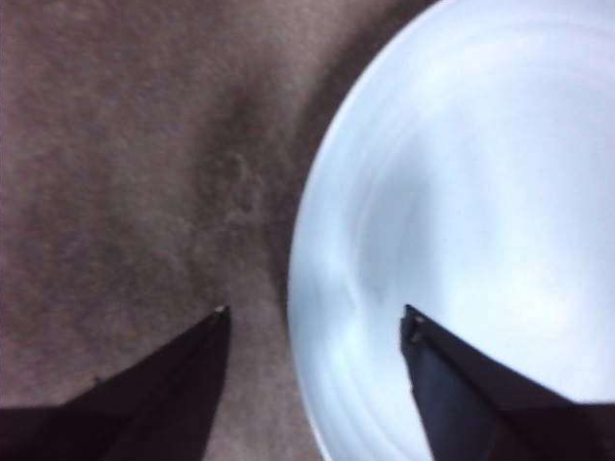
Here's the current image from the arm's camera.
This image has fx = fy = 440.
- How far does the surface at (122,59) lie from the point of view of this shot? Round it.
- 0.13 m
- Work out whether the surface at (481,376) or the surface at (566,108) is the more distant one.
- The surface at (566,108)
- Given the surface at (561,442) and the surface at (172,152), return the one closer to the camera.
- The surface at (561,442)
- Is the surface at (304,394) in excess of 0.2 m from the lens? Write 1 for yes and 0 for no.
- 0
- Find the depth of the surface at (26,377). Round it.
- 0.13 m
